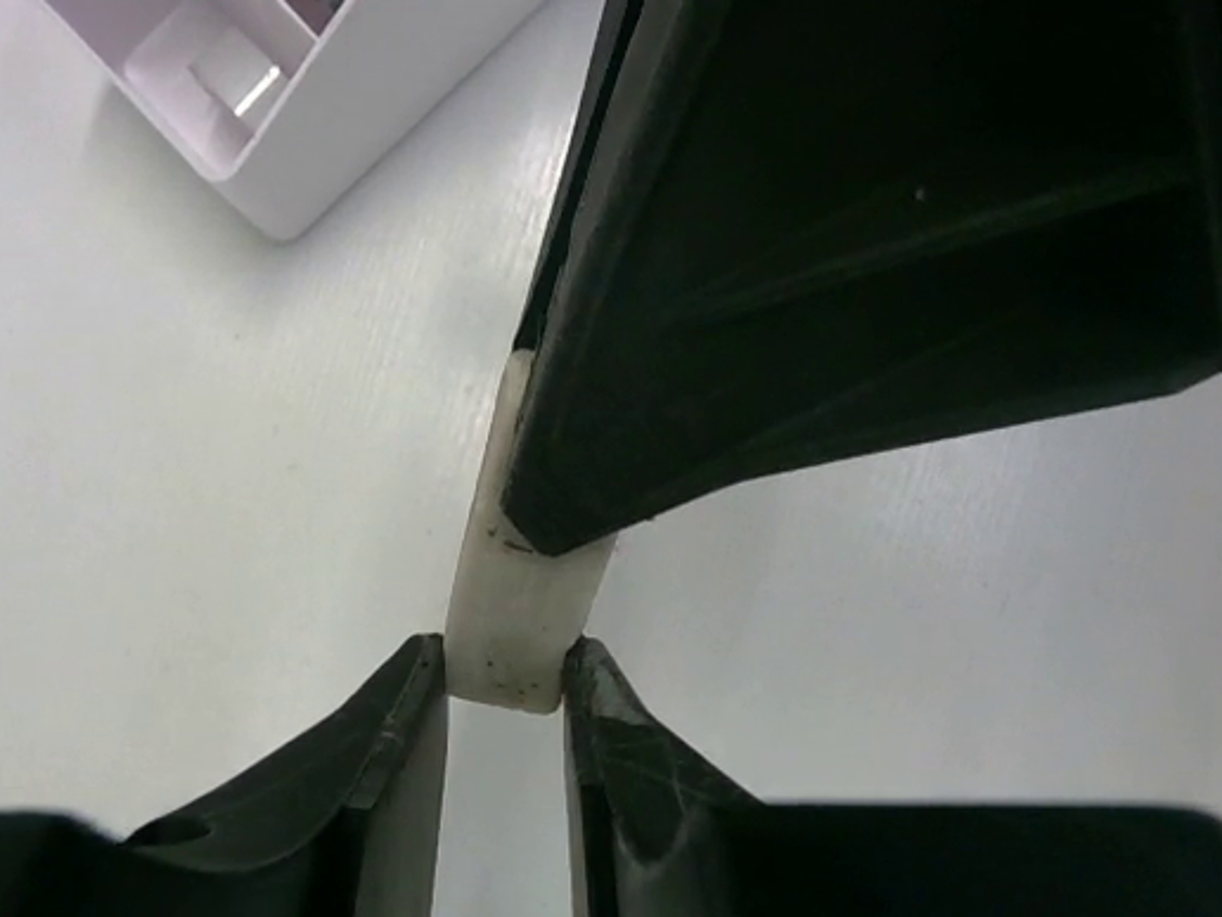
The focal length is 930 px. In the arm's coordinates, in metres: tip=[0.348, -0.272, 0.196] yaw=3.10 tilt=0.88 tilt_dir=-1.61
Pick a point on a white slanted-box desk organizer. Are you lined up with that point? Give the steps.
White slanted-box desk organizer: pixel (299, 98)
Going straight down, the gripper lands at: (502, 657)
Gap right in the image ≈ -0.062 m
Gap up in the image ≈ 0.145 m
Image right, in the arm's axes = (cos(yaw), sin(yaw)) = (cos(3.10), sin(3.10)) = (-0.999, 0.042)
Image up, in the arm's axes = (-sin(yaw), cos(yaw)) = (-0.042, -0.999)
Move = gap right × image right + gap up × image up = -0.062 × (-0.999, 0.042) + 0.145 × (-0.042, -0.999) = (0.056, -0.147) m
New position = tip + move = (0.348, -0.272) + (0.056, -0.147) = (0.404, -0.419) m
Distance to move = √(0.056² + (-0.147)²) = 0.157 m
Lined up (within 0.02 m)? 0.157 ≥ 0.02, so no
